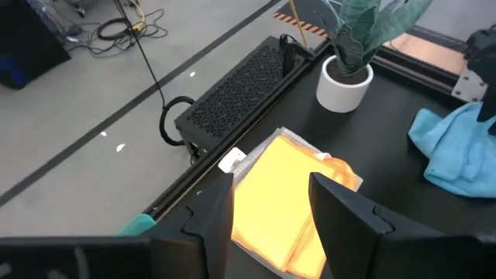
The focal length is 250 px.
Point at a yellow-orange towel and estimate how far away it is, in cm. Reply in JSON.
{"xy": [274, 231], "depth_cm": 36.5}
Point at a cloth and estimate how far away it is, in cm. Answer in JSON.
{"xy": [453, 140], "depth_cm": 43.4}
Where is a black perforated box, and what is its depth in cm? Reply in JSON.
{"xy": [231, 100], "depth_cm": 91.5}
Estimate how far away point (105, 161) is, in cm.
147.0
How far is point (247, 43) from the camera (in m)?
2.005
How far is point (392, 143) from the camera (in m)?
0.474
